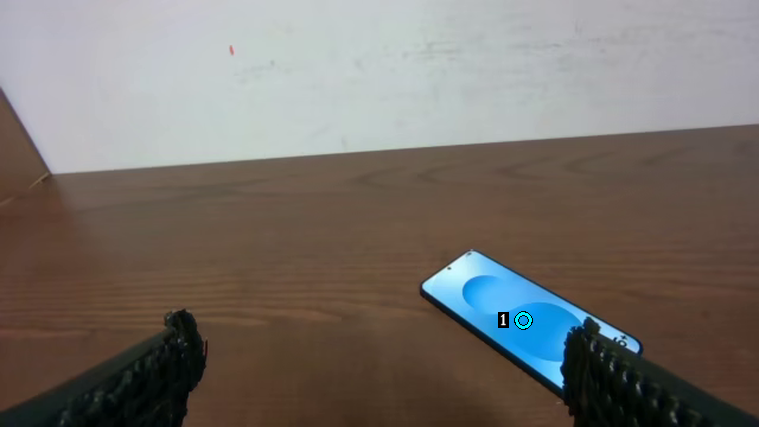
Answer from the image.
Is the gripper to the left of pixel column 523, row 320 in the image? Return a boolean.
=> True
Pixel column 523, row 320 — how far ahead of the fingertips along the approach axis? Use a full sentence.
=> The fingertips would come level with pixel column 523, row 320 after a forward move of 161 mm.
